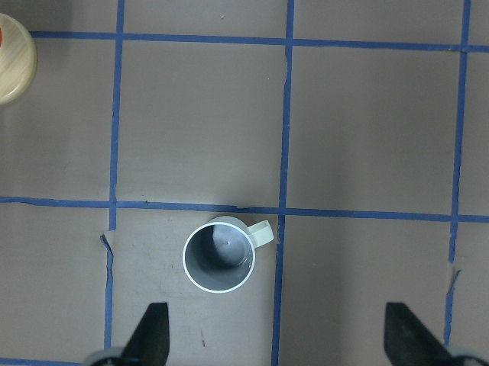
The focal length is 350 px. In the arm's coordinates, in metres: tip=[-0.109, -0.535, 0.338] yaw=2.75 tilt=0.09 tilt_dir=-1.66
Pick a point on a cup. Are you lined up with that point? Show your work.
Cup: pixel (219, 255)
Spot straight below the gripper: (262, 223)
Gap right in the picture ≈ -0.061 m
Gap up in the picture ≈ -0.050 m
Picture right, in the arm's axes = (cos(yaw), sin(yaw)) = (cos(2.75), sin(2.75)) = (-0.924, 0.382)
Picture up, in the arm's axes = (-sin(yaw), cos(yaw)) = (-0.382, -0.924)
Move = gap right · picture right + gap up · picture up = -0.061 · (-0.924, 0.382) + (-0.050) · (-0.382, -0.924) = (0.075, 0.023) m
Goal = tip + move = (-0.109, -0.535) + (0.075, 0.023) = (-0.034, -0.512) m
Distance to move = √(0.075² + 0.023²) = 0.078 m
Lined up (within 0.02 m)? 0.078 ≥ 0.02, so no
